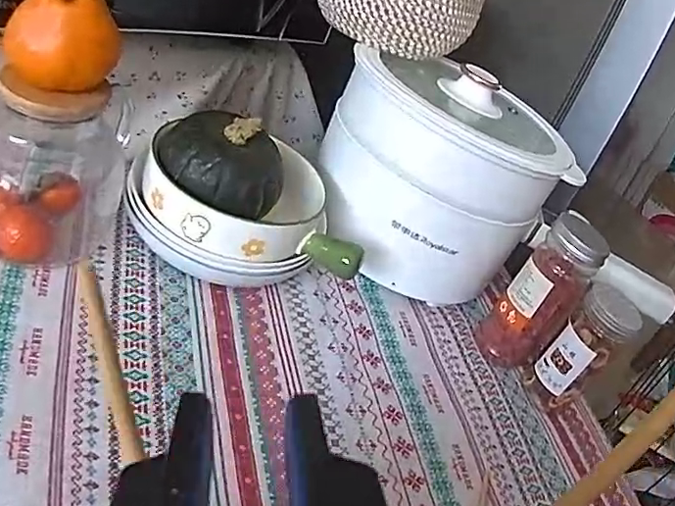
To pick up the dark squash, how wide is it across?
Approx. 102 millimeters.
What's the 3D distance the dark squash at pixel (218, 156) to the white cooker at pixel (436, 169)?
Approx. 176 millimeters.
